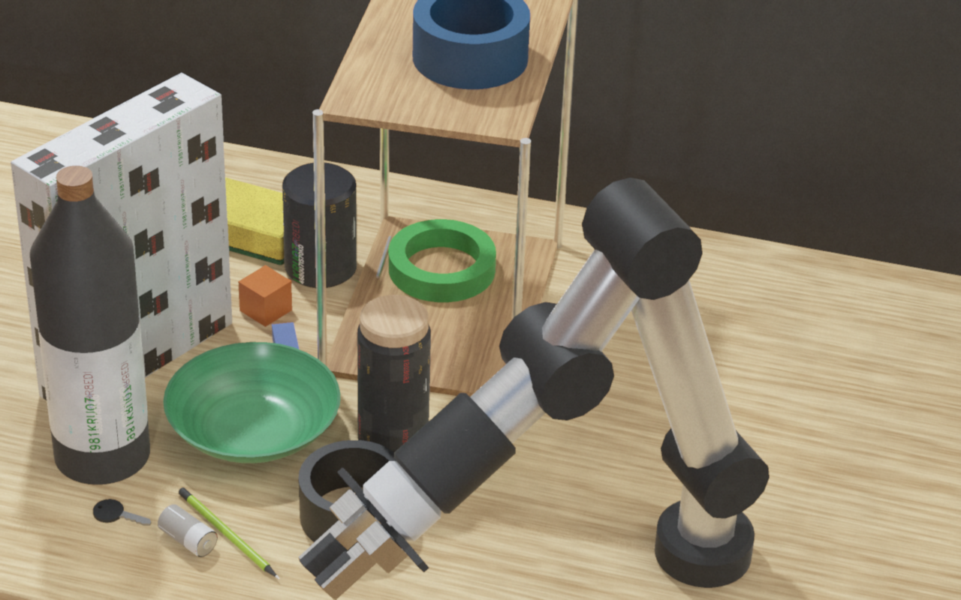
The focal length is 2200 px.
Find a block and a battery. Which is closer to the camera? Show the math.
Block: at (265, 295), depth: about 215.5 cm
Battery: at (187, 530), depth: about 191.4 cm
Comparison: 191.4 < 215.5
Answer: battery
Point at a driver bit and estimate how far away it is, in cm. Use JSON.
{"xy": [383, 257], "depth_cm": 225.3}
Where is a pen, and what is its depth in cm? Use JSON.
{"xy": [227, 532], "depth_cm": 193.8}
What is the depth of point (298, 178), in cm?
218.7
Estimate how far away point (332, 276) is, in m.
2.216
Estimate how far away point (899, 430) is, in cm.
208.4
